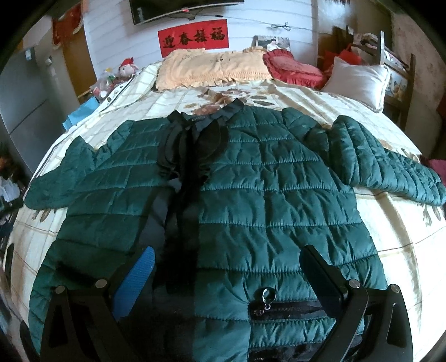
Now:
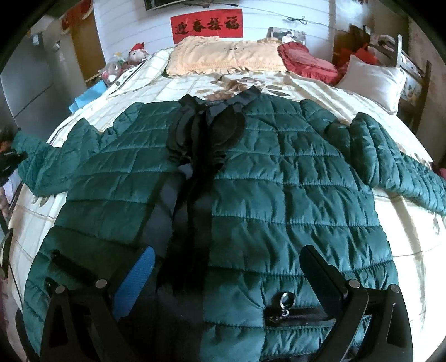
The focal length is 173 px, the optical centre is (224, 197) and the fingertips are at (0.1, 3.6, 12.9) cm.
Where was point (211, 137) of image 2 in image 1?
[197, 152]
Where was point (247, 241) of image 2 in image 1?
[230, 243]
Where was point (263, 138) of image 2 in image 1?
[245, 149]
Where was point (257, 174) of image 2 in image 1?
[239, 184]
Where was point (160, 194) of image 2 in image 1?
[153, 206]
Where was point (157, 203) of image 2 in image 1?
[150, 215]
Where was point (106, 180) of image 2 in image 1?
[104, 196]
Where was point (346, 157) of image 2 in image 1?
[325, 160]
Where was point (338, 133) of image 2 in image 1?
[316, 138]
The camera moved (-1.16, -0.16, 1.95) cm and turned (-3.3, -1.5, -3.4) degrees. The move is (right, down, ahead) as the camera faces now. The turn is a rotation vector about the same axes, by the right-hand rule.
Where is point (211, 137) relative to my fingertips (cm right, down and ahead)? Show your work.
In image 1: (197, 152)
Lens distortion: small
Without the rotation = (197, 152) rotated by (3.3, 1.5, 3.4) degrees = (204, 140)
Parallax in x = 204 − 211 = -7 px, too small to triangulate
Estimated depth ≈ 22.0 cm
Right of the camera ≈ -1.7 cm
Down from the camera ≈ -8.0 cm
Offset = (right, down, depth) − fingertips = (-1.7, -8.0, 22.0) − (0.1, 3.6, 12.9) = (-1.8, -11.6, 9.1) cm
Between the fingers? no
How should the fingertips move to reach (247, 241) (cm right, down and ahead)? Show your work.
In image 1: (230, 243)
Lens distortion: small
Without the rotation = (230, 243) rotated by (3.3, 1.5, 3.4) degrees = (232, 233)
Parallax in x = 232 − 247 = -15 px
Pixels from centre = 232 − 224 = 8 px
Depth = (focal length × move right − pixels from centre × move ahead) / parallax = (173 × (-1.16) − 8 × 1.95) / (-15) = (-200.68 − 15.6) / (-15) = -216.28 / (-15) = 14.4 cm
Right of the camera = (x − centre x) × depth / focal length = (247 − 224) × 14.4 / 173 = 1.9 cm
Down from the camera = (y − centre y) × depth / focal length = (241 − 197) × 14.4 / 173 = 3.7 cm
Offset = (right, down, depth) − fingertips = (1.9, 3.7, 14.4) − (0.1, 3.6, 12.9) = (1.8, 0.1, 1.5) cm
Between the fingers? maybe
